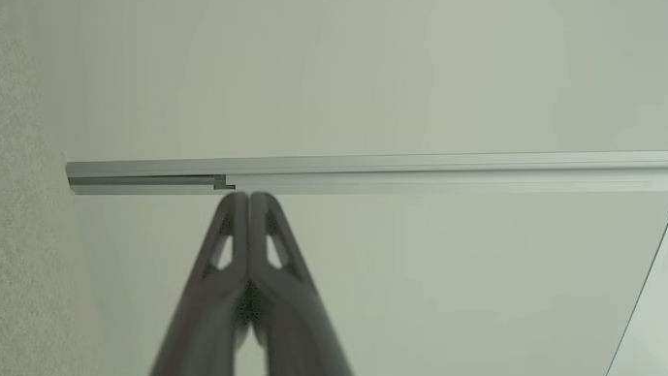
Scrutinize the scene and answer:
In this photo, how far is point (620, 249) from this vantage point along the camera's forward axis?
899 mm

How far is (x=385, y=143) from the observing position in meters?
0.747

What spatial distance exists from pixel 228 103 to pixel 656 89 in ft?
2.102

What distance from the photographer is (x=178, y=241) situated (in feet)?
2.540

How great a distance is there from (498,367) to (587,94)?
21.64 inches

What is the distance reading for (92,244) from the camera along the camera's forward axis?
75.2cm

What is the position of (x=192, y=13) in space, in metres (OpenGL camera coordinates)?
(-0.188, 0.235, -0.610)

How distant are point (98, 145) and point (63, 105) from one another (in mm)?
77

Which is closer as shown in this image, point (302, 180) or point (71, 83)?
point (71, 83)

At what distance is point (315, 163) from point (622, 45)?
0.469 m

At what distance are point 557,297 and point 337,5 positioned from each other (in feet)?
2.166

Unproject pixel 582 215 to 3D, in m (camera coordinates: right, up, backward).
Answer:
(0.406, -0.045, -0.855)

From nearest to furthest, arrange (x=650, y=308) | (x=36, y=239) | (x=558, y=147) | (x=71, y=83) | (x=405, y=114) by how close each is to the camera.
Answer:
(x=36, y=239), (x=71, y=83), (x=405, y=114), (x=558, y=147), (x=650, y=308)

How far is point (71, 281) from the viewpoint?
1.217 feet

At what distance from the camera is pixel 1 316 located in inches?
10.07

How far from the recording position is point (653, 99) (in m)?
0.782

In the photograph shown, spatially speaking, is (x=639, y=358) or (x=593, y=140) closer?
(x=593, y=140)

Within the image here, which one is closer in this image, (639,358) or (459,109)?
(459,109)

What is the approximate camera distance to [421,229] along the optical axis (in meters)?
0.828

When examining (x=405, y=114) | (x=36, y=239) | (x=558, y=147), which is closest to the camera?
(x=36, y=239)

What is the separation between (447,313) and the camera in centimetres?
91.9

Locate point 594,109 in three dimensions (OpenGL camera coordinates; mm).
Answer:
(388, 118, -772)

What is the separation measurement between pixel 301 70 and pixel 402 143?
197 mm
